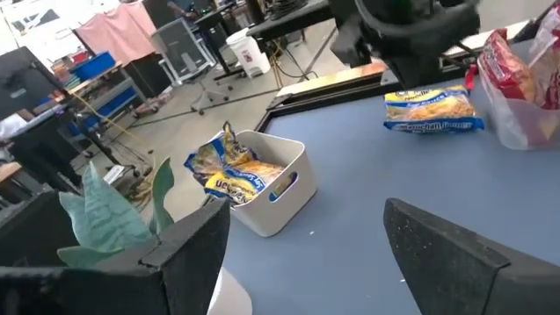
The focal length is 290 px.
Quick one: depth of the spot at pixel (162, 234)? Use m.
Depth: 0.075 metres.
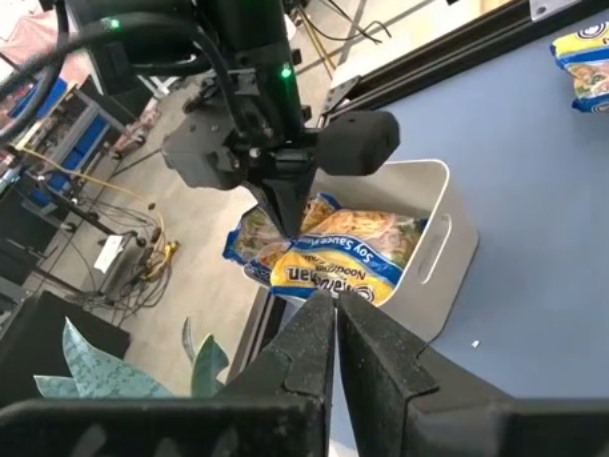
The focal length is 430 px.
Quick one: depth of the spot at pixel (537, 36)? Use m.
Depth: 0.478 metres.
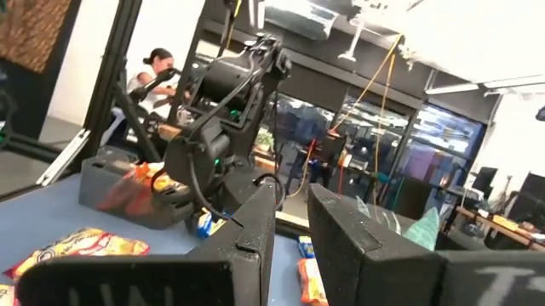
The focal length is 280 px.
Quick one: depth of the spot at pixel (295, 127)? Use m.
Depth: 4.295 metres.
